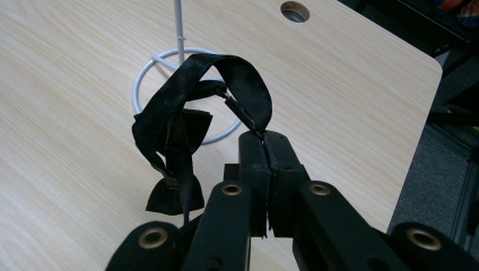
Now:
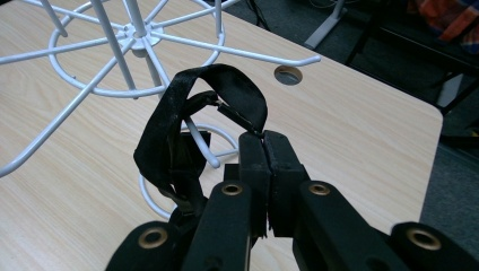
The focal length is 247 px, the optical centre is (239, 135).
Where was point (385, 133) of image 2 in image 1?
[387, 79]
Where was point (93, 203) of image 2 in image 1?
[79, 118]
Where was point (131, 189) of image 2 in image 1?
[123, 107]
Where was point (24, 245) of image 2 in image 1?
[0, 153]
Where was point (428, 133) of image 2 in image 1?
[428, 84]
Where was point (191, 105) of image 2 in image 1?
on the gripper
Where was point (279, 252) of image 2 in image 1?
hidden
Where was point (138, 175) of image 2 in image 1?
[131, 94]
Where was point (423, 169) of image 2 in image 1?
[419, 116]
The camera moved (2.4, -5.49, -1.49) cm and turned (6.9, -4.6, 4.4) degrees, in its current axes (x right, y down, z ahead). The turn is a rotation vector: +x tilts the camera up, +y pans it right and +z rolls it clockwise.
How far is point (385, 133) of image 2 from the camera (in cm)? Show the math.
Same point in image 1: (387, 79)
Lens distortion: small
With the camera's turn undone = (387, 79) rotated by (-6.9, 4.6, -4.4) degrees = (408, 95)
Parallax in y = 95 - 133 = -38 px
Pixels from centre = 95 - 135 = -40 px
Depth = (focal length · move down - pixels from centre · move ahead) / parallax = (247 · (-5.49) - (-40) · (-1.49)) / (-38) = (-1356.03 - 59.6) / (-38) = -1415.63 / (-38) = 37.3 cm
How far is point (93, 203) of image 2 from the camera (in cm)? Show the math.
Same point in image 1: (79, 118)
Lens distortion: small
With the camera's turn undone = (79, 118) rotated by (-6.9, 4.6, -4.4) degrees = (106, 159)
Parallax in y = 159 - 203 = -44 px
Pixels from centre = 159 - 135 = 24 px
Depth = (focal length · move down - pixels from centre · move ahead) / parallax = (247 · (-5.49) - 24 · (-1.49)) / (-44) = (-1356.03 - (-35.76)) / (-44) = -1320.27 / (-44) = 30.0 cm
